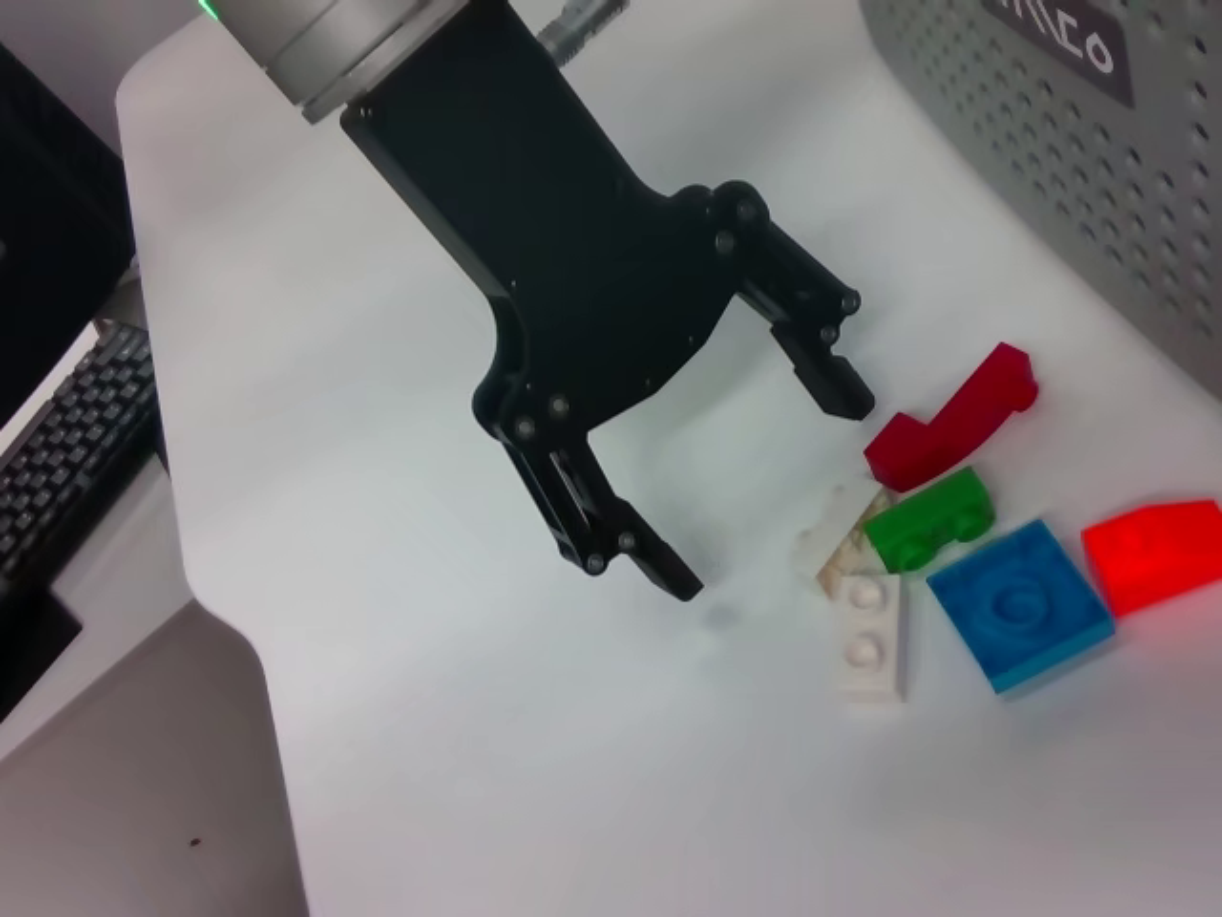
the small green block located at x=951, y=511 - width: 1.5 cm
est. length of the small green block located at x=951, y=511: 3.1 cm
the cyan block located at x=1016, y=597 measured width: 3.1 cm
max dimension of the white block located at x=867, y=606: 3.3 cm
Euclidean distance the white block located at x=867, y=606 to the small green block located at x=951, y=511: 3.3 cm
